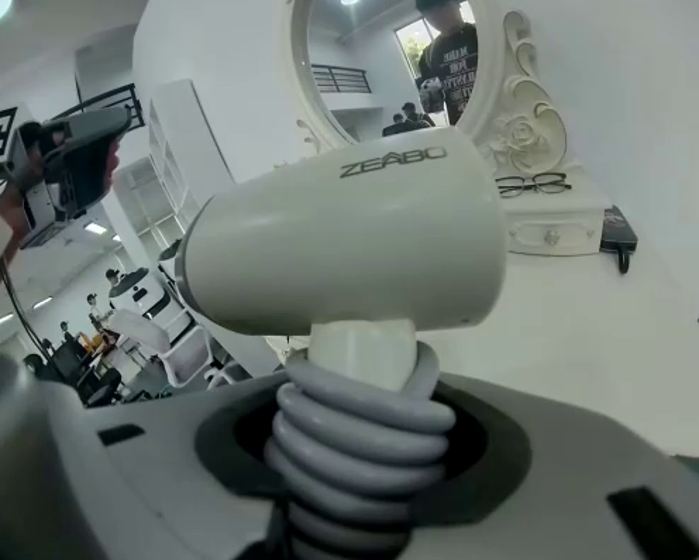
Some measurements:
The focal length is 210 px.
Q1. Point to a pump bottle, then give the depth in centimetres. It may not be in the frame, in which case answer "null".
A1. null

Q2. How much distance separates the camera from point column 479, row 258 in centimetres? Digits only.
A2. 5.9

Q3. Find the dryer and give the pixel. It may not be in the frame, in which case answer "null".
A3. column 347, row 247

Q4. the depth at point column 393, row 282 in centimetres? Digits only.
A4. 6.8

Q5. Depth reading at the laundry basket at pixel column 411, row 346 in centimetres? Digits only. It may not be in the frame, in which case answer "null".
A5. null

